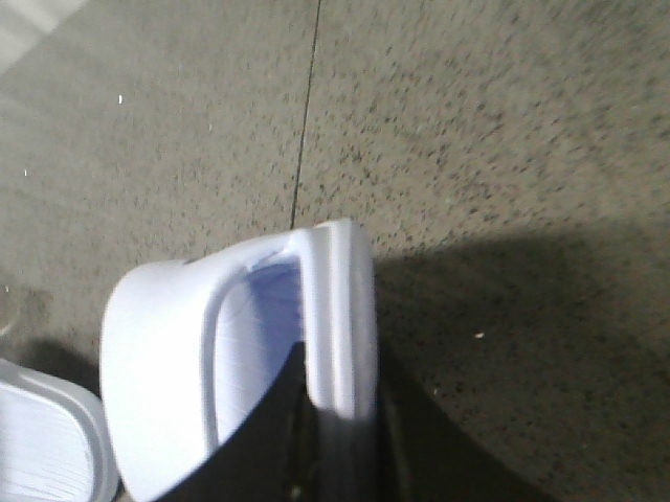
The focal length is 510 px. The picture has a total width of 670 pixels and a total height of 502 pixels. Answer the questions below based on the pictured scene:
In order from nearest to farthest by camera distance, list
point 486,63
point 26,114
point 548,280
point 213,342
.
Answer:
1. point 213,342
2. point 548,280
3. point 486,63
4. point 26,114

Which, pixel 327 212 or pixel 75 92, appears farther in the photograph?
pixel 75 92

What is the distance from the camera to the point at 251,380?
0.427ft

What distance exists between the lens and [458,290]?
0.721 feet

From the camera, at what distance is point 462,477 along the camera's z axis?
65 millimetres

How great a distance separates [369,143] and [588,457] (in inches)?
7.00

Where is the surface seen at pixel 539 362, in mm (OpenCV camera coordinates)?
(76, 45, 190)

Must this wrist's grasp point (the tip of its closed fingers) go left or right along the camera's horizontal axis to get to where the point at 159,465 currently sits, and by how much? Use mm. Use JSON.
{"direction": "left", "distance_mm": 48}

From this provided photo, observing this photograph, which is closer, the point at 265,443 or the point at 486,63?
the point at 265,443

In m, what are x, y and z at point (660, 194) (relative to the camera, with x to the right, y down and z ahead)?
(0.116, -0.016, 0.184)

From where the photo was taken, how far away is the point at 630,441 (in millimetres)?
166

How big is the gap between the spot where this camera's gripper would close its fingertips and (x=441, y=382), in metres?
0.107

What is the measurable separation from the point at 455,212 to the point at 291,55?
0.605ft

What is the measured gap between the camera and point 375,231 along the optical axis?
25.9 centimetres

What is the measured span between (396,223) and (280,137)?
0.118 m

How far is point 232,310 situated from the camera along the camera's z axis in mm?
130

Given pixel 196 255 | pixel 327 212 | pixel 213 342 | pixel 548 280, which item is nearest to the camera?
pixel 213 342

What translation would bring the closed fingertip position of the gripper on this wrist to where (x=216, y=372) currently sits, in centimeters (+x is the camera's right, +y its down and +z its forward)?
(-3.1, 0.1, 1.1)

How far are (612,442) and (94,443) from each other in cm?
27.8

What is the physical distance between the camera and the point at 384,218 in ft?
0.846

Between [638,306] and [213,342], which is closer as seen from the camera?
[213,342]

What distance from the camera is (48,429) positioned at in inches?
12.99

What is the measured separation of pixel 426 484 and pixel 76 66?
68.0 centimetres

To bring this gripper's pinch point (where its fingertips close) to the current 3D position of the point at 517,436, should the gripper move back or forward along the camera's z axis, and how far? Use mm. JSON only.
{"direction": "forward", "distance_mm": 70}

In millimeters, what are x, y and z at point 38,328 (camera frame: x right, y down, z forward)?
(-259, 80, 459)

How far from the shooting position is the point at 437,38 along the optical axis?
274 mm

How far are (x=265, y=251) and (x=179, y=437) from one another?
0.170 feet
